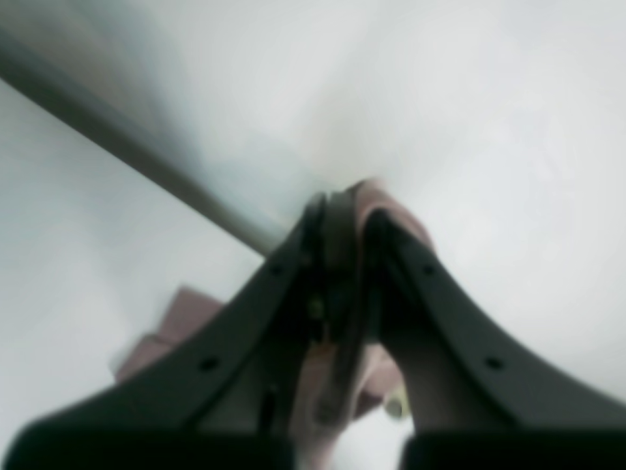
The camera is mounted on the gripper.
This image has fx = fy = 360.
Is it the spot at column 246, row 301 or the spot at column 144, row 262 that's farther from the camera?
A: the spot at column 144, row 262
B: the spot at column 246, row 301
A
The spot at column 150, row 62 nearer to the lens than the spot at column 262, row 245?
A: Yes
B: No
A
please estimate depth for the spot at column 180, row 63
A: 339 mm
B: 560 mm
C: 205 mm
B
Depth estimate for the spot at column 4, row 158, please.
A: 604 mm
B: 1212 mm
A
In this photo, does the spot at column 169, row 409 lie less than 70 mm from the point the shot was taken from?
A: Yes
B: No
A
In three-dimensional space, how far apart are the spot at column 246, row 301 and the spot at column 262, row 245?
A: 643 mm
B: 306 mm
A
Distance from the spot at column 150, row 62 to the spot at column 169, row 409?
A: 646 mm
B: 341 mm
A
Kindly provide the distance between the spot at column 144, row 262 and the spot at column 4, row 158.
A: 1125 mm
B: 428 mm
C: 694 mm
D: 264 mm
D
